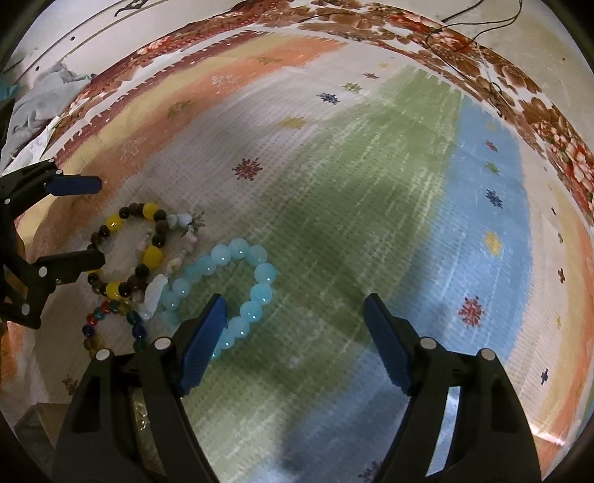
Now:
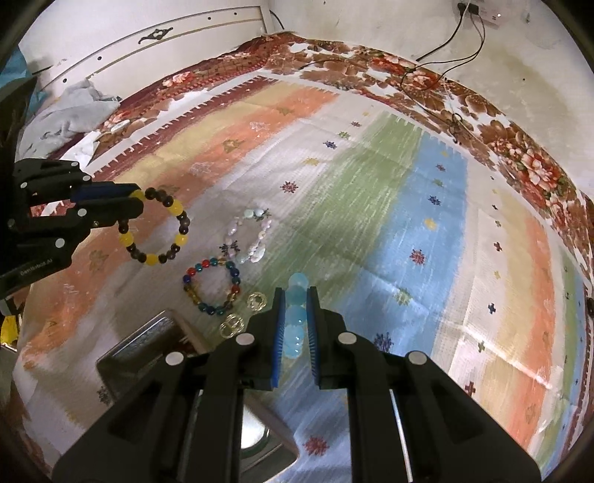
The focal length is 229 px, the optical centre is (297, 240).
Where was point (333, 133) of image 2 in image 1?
[335, 85]
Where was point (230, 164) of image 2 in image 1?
[167, 137]
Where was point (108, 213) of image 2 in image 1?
moved
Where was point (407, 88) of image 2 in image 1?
[434, 47]
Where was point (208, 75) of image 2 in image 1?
[188, 37]
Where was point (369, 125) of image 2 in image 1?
[390, 79]
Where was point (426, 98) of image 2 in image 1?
[457, 60]
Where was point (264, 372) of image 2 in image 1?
on the gripper
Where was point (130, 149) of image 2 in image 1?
[79, 132]
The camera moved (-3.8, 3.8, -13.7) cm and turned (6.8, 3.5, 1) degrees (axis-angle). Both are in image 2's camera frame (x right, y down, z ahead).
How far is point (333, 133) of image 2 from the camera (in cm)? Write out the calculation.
In image 1: (335, 85)
Lens distortion: too large to triangulate
Depth by eye: about 37.6 cm
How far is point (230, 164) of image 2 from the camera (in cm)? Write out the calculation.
In image 1: (167, 137)
Lens distortion: too large to triangulate
Depth by eye: about 31.7 cm
